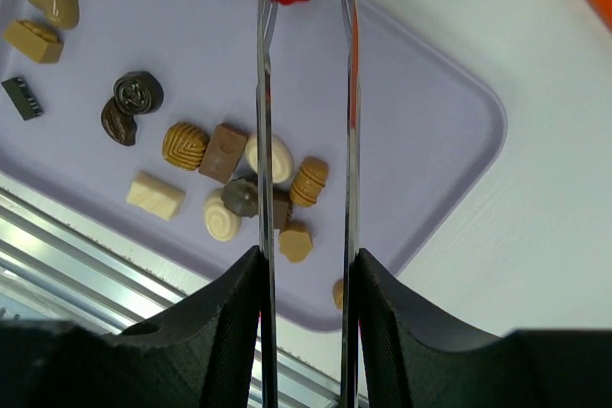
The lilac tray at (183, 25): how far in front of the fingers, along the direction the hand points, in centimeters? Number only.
15.6
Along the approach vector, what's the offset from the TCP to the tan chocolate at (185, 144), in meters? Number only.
0.110
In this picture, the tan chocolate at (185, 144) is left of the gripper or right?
left
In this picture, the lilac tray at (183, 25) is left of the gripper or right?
left
